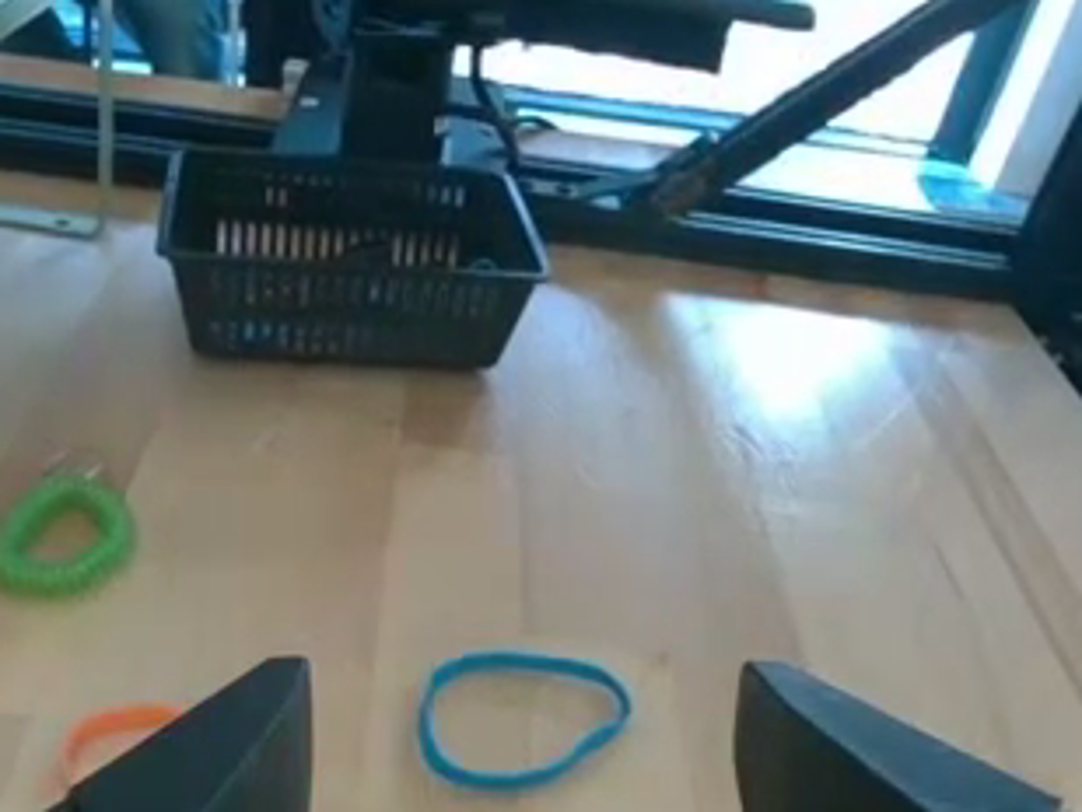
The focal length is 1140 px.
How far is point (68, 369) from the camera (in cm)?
45.5
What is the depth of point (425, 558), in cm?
39.1
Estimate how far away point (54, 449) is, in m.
0.414
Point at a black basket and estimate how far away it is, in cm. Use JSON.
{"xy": [285, 278], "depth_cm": 44.4}
